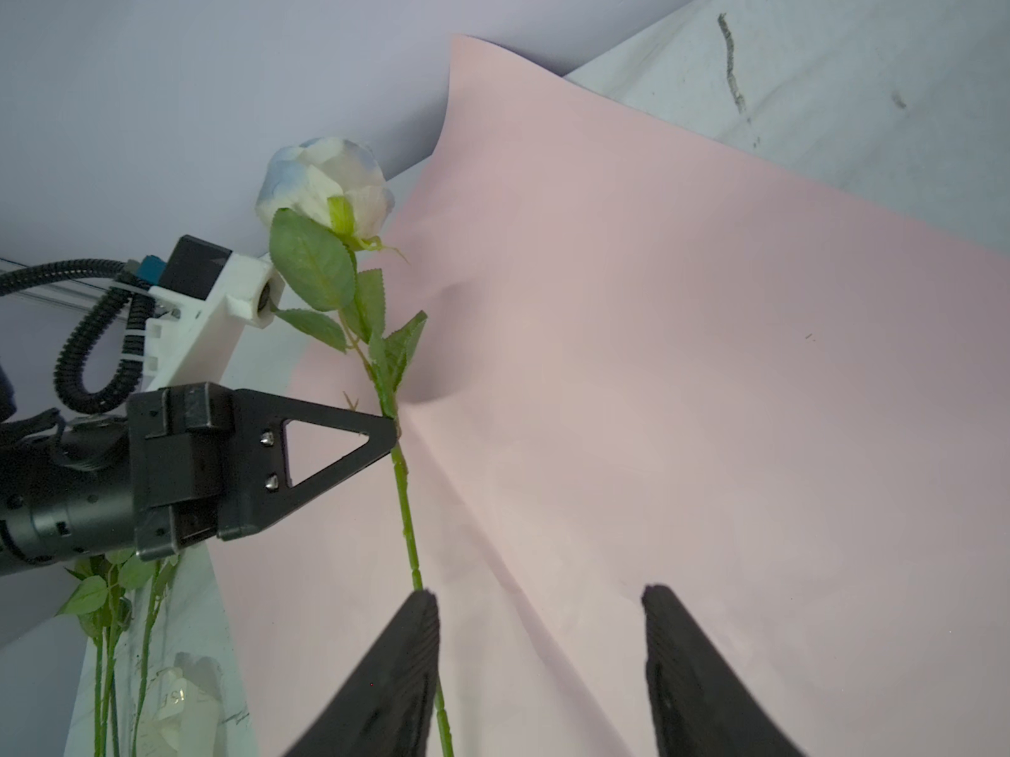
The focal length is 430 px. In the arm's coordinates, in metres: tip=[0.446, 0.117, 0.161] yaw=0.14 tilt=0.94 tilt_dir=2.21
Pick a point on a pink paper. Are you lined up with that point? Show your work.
Pink paper: pixel (746, 395)
Where the gripper would land if lowered vertically: (684, 559)
Offset right in the image ~ 0.038 m
Offset up in the image ~ 0.071 m
Image right, in the arm's axes = (cos(yaw), sin(yaw)) = (cos(0.14), sin(0.14)) = (0.990, 0.140)
Image up, in the arm's axes = (-sin(yaw), cos(yaw)) = (-0.140, 0.990)
Move = offset right * image right + offset up * image up = 0.038 * (0.990, 0.140) + 0.071 * (-0.140, 0.990) = (0.028, 0.076) m
New position = tip + move = (0.446, 0.117) + (0.028, 0.076) = (0.474, 0.193) m
Length of the move = sqrt(0.028**2 + 0.076**2) = 0.081 m
Lined up (within 0.02 m)? 0.081 >= 0.02, so no
